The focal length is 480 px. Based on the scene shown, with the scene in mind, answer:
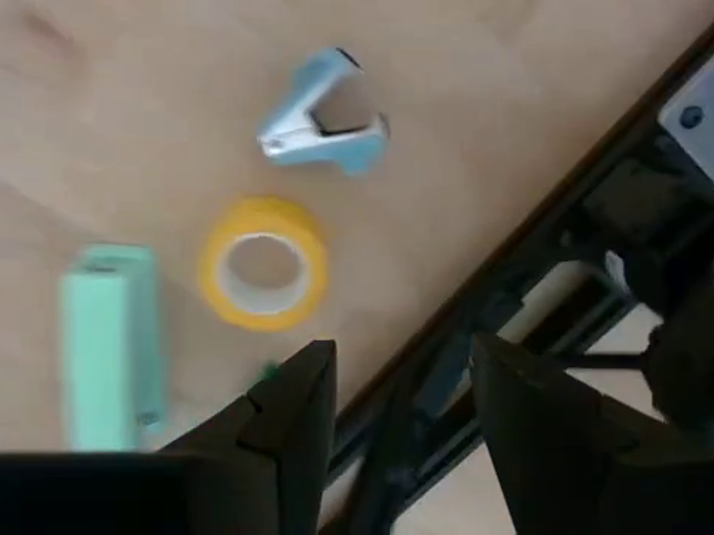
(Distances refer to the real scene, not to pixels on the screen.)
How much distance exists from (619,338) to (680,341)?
13.0 centimetres

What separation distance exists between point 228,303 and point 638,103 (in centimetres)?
22.0

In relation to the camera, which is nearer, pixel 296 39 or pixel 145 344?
pixel 296 39

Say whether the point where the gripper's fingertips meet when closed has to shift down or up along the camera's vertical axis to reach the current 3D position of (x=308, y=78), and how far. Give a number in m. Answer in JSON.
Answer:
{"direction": "up", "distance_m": 0.102}

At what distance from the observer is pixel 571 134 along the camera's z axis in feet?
0.770

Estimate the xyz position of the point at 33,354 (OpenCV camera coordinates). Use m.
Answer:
(-0.183, 0.049, 0.268)

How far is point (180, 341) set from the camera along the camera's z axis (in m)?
0.269

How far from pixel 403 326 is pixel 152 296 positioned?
0.137 metres

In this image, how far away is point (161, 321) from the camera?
0.264 m

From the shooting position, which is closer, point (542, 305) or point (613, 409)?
point (613, 409)

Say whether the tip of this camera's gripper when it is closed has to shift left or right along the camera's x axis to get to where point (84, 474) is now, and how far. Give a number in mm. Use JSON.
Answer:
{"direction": "left", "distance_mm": 30}

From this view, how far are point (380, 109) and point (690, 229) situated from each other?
0.139 meters

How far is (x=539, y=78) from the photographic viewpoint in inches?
8.80

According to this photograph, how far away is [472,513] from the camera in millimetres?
337

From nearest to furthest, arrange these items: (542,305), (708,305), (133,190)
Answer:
1. (708,305)
2. (133,190)
3. (542,305)

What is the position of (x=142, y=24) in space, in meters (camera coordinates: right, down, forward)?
(-0.093, -0.105, 0.205)

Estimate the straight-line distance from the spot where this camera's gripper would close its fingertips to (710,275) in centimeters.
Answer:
10.9

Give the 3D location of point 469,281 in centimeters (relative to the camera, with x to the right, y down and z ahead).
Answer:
(6.1, 0.8, 26.3)

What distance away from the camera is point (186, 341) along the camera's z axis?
0.270 metres

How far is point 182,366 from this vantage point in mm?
276

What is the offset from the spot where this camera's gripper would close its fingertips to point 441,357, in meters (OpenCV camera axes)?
(0.034, 0.028, 0.145)

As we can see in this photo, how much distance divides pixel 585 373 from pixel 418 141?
165 millimetres

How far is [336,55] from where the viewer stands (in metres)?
0.208

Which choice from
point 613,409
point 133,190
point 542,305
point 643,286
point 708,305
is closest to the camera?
point 613,409

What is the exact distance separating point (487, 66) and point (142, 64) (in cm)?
15.5

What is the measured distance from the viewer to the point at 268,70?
0.216m
